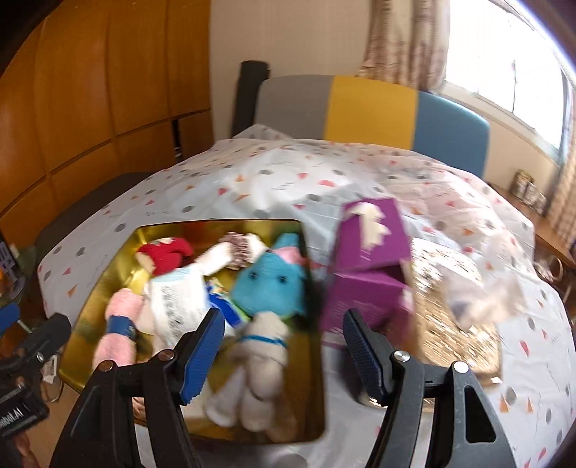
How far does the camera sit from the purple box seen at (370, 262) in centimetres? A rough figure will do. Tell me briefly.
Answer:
About 14 cm from the camera.
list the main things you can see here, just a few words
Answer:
soft toys, bin, purple and gold boxes, patterned cloth, curtains, window, gripper
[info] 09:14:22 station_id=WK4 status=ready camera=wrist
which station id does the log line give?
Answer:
the log line gives the station id as WK4.
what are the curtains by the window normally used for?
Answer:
blocking light and giving privacy
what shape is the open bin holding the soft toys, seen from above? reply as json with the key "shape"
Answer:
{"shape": "rectangular"}
